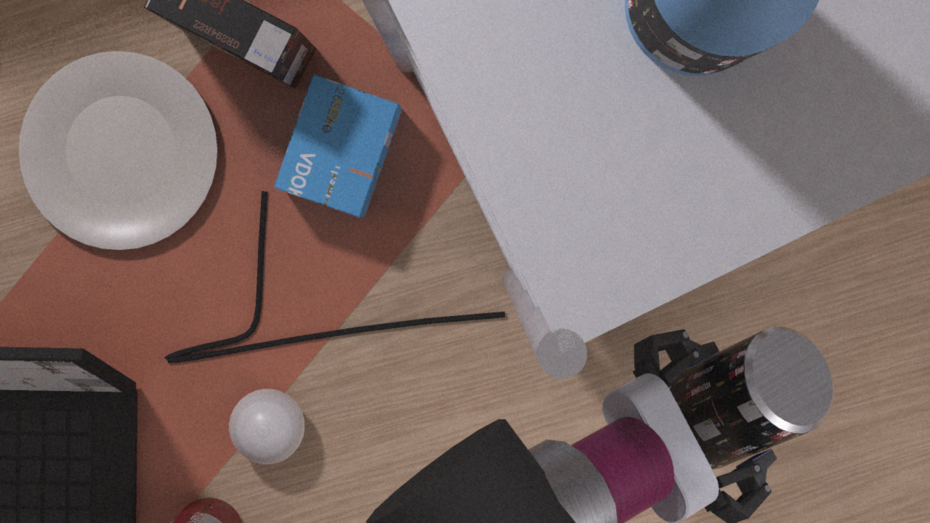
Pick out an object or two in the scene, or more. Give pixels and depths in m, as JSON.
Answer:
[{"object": "plate", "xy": [118, 150], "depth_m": 1.405}]

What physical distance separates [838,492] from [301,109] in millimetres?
507

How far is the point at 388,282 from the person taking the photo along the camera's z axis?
1.413 metres

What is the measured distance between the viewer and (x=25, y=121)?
1393 mm

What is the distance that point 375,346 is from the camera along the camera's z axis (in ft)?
4.640

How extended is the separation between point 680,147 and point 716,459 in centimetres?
57.8

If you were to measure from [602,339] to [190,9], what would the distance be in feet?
1.350

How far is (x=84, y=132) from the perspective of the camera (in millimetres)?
1404

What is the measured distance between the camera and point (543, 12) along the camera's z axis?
2.384ft

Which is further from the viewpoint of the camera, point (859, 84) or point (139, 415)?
point (139, 415)

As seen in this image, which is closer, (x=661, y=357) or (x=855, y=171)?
(x=855, y=171)

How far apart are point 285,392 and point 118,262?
16.2 cm

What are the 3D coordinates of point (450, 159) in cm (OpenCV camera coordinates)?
(-1.1, -7.8, 140.9)

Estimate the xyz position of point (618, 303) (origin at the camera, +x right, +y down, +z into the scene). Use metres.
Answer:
(0.061, 0.017, 0.731)

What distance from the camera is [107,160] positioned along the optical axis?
1405 mm

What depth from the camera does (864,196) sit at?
0.729 metres

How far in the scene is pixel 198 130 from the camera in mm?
1396
